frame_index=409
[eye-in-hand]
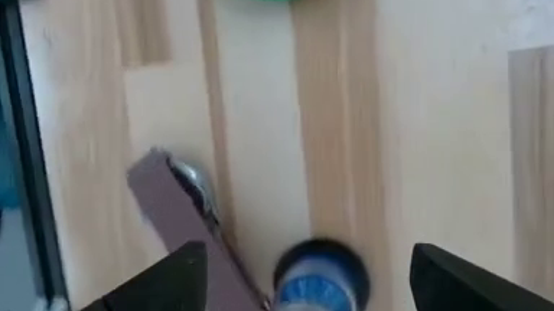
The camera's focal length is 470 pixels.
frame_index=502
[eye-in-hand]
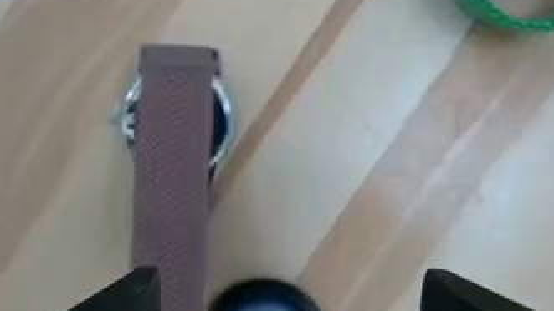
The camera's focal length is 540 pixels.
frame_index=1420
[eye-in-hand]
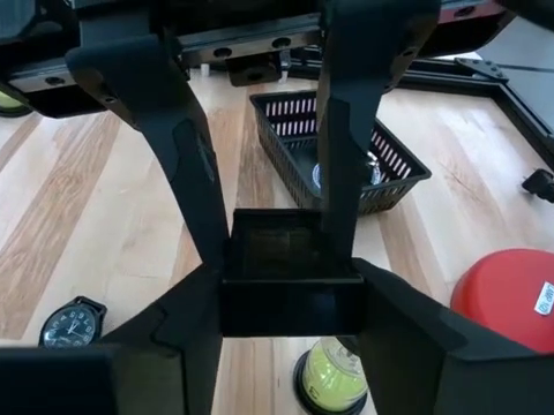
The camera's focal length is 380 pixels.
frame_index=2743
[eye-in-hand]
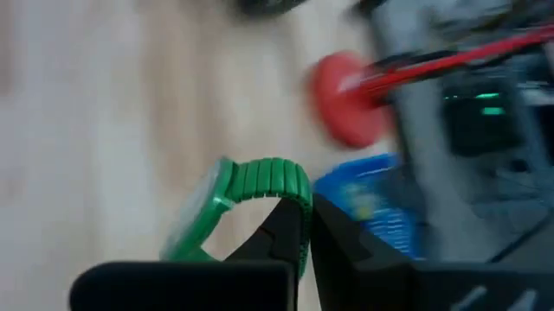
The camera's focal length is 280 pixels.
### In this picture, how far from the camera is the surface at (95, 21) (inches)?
9.3in

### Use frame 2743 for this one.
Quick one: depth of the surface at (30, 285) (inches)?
7.3in

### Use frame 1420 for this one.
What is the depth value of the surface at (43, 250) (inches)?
10.9in

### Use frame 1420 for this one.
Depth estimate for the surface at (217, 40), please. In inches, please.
4.8in

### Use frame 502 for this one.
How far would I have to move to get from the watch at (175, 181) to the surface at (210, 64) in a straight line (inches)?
1.5in

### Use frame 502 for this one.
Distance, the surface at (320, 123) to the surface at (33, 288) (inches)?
4.6in

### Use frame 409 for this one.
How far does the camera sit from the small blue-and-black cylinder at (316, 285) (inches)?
7.3in

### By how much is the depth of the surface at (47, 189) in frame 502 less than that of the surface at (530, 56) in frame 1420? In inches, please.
116.2in

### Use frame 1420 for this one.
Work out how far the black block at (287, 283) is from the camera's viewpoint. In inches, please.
3.6in

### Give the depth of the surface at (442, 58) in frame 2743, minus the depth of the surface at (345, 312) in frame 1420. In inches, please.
10.8in

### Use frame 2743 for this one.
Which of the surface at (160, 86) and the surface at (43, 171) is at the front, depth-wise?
The surface at (43, 171)

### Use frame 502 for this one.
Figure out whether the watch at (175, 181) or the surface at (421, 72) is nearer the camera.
The watch at (175, 181)

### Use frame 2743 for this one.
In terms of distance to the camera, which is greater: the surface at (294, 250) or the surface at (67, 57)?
The surface at (67, 57)

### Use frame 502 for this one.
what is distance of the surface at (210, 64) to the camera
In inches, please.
6.8in

